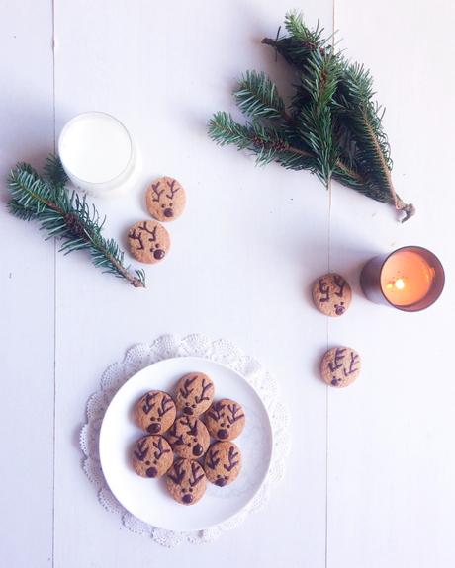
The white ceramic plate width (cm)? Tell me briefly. 19.5 cm or so.
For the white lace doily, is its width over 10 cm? yes
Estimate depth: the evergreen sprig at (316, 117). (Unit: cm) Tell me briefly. Somewhere near 87.1 cm.
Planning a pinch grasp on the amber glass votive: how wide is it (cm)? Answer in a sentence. I'd estimate 7.1 cm.
